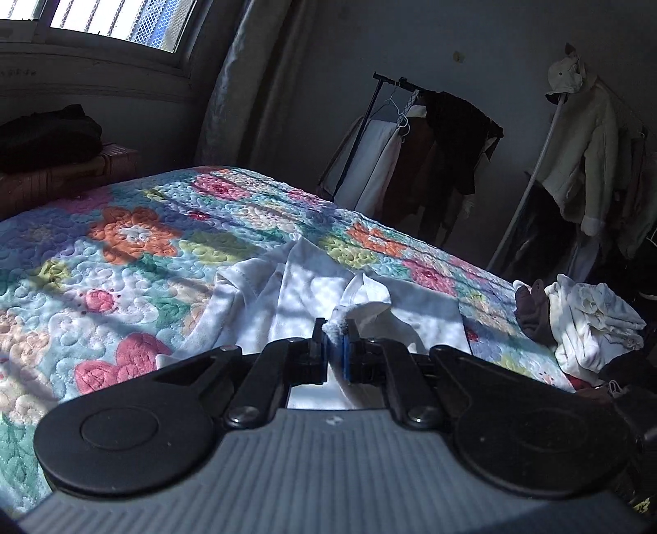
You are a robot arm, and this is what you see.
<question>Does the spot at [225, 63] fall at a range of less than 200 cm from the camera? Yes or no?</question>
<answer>yes</answer>
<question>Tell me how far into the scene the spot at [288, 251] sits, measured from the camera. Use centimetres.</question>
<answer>In this image, the depth of the spot at [288, 251] is roughly 51.3 cm.</answer>
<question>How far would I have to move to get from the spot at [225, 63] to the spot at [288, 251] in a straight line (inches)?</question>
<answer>Measured in 3D, the distance from the spot at [225, 63] to the spot at [288, 251] is 36.9 in.</answer>
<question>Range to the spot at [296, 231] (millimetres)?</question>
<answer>The camera sees the spot at [296, 231] at a depth of 668 mm.</answer>
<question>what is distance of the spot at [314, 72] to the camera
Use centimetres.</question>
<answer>The estimated depth of the spot at [314, 72] from the camera is 130.2 cm.</answer>
